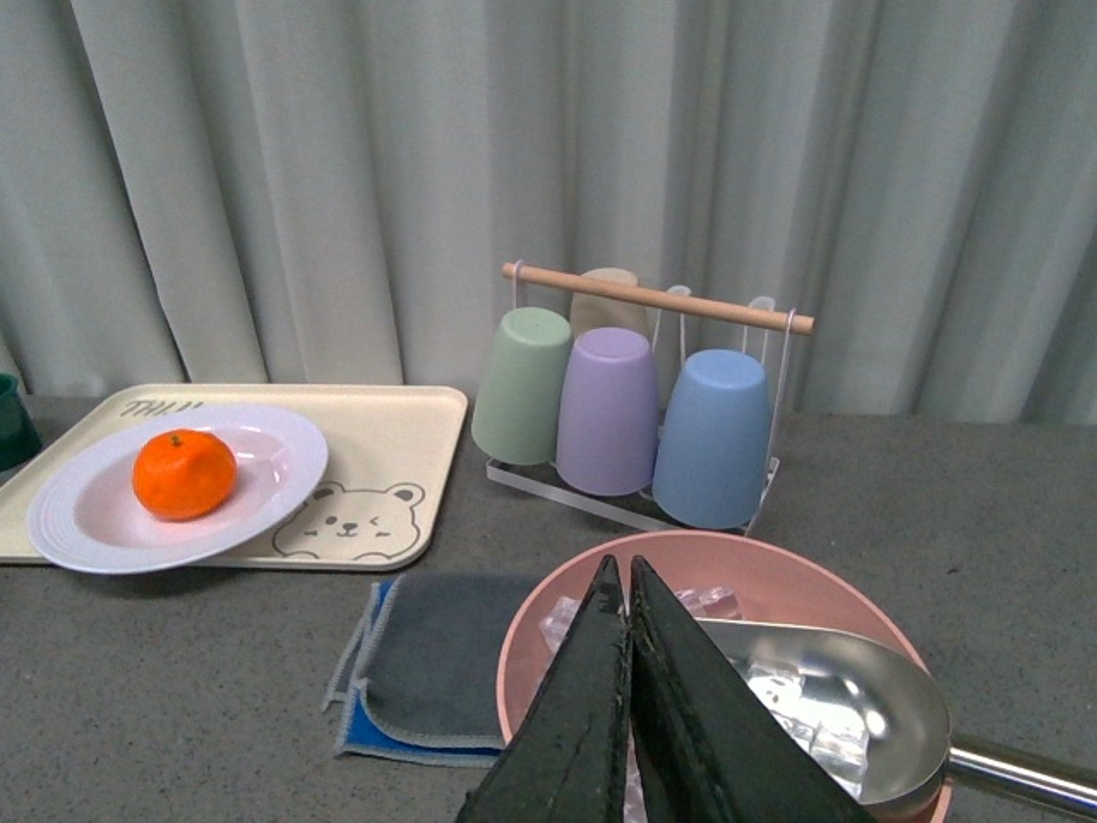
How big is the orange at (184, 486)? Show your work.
True size: about 7.5 cm
Edges: (184, 429), (184, 522)
Size in the image = 522 - 429 = 93 px
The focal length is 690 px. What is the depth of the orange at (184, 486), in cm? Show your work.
Depth = focal length * true size / size in the image = 690 * 7.5 / 93 = 55.6 cm
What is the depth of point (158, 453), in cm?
53.4
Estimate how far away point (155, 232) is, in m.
0.622
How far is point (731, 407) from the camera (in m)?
0.434
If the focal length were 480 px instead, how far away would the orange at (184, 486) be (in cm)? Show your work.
Depth = focal length * true size / size in the image = 480 * 7.5 / 93 = 38.7 cm
